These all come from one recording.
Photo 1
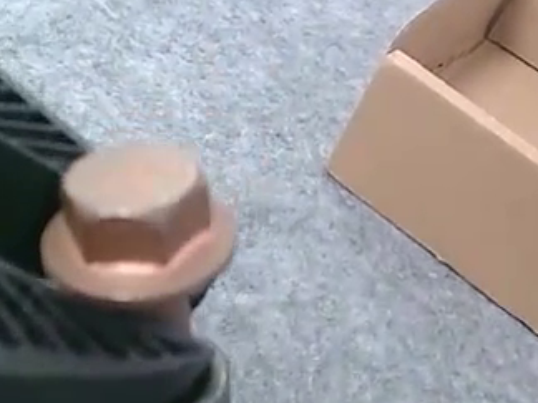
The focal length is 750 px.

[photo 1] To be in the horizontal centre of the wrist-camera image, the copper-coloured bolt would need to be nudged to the right.
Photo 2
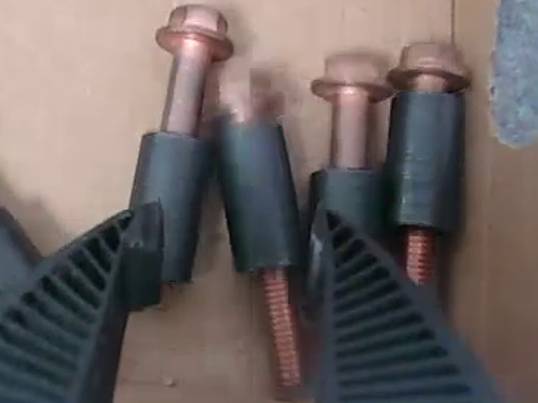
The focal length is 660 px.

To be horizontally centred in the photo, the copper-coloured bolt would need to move left.
